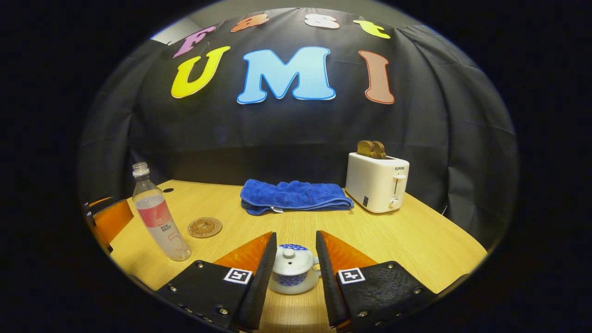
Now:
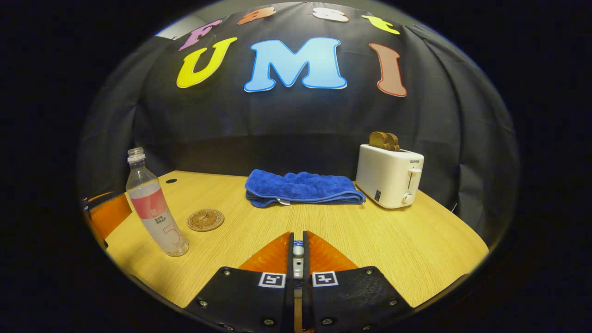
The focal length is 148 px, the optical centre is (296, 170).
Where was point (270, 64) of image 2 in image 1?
[262, 75]
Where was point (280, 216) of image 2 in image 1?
[274, 222]
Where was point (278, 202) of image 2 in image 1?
[271, 210]
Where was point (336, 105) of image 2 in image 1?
[325, 115]
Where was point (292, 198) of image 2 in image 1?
[285, 206]
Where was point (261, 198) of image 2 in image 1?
[255, 206]
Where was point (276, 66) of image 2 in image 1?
[267, 77]
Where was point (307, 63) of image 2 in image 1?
[297, 74]
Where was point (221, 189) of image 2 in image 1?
[217, 198]
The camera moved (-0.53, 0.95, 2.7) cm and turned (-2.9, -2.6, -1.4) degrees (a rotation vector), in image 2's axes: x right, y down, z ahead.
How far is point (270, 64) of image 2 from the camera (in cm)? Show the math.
Same point in image 1: (262, 75)
Lens distortion: too large to triangulate
Depth ≈ 42.7 cm
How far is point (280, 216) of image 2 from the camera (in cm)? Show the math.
Same point in image 1: (274, 222)
Lens distortion: too large to triangulate
Depth ≈ 31.9 cm
